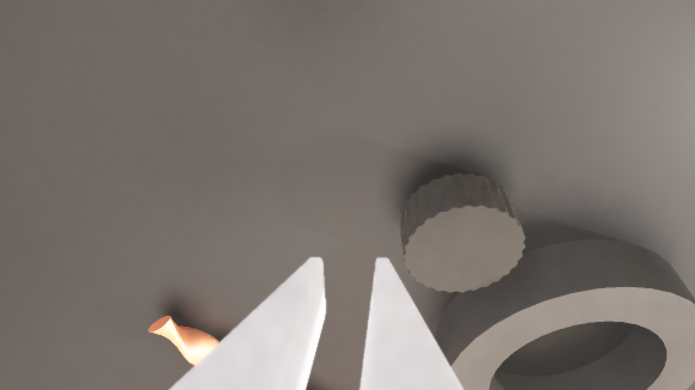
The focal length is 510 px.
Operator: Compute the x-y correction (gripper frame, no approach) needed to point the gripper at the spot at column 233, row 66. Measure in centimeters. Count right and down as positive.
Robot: (-3.9, -3.7)
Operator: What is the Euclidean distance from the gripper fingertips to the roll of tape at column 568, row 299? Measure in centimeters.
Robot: 11.0
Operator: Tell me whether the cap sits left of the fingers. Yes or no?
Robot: no
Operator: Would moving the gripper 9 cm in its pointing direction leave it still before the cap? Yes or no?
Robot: no
